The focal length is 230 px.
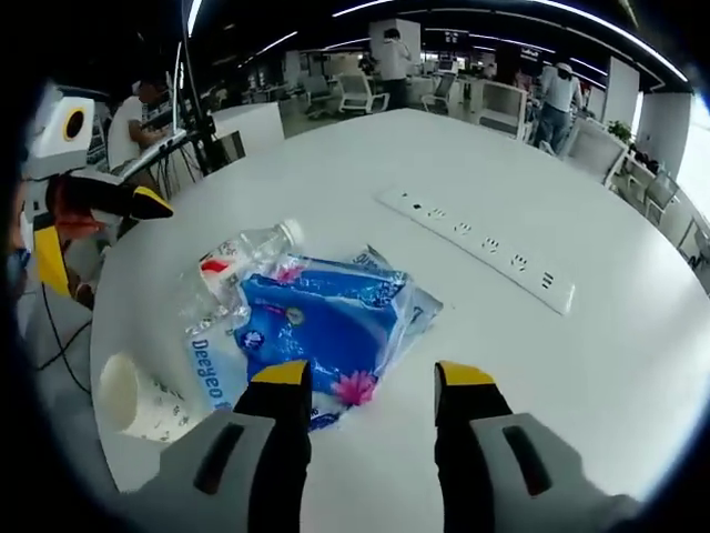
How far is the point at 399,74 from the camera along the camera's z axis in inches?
98.17

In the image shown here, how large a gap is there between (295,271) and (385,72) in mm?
3375

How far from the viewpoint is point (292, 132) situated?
3.104m

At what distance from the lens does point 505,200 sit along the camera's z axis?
322mm

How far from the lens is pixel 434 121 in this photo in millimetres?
671

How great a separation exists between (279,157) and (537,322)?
1.923 feet

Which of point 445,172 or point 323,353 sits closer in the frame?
point 323,353

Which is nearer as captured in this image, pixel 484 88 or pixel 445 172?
pixel 445 172

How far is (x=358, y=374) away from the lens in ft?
0.471

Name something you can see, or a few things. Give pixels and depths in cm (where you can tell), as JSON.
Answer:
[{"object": "paper cup", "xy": [134, 400]}, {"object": "bench", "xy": [599, 366]}, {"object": "tissue pack", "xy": [322, 317], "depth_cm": 16.0}, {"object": "water bottle", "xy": [240, 261]}, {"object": "power strip", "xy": [478, 244], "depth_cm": 25.7}]

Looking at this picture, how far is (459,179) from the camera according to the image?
0.370 m

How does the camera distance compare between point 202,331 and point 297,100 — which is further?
point 297,100

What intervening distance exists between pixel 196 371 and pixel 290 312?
0.337 feet

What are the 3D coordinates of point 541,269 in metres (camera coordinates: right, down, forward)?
(0.208, 0.012, 0.223)

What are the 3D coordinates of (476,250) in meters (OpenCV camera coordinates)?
(0.126, -0.010, 0.251)

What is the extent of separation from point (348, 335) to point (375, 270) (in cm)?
6.0

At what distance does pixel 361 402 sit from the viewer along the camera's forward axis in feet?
0.449

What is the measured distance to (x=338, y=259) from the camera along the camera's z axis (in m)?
0.253
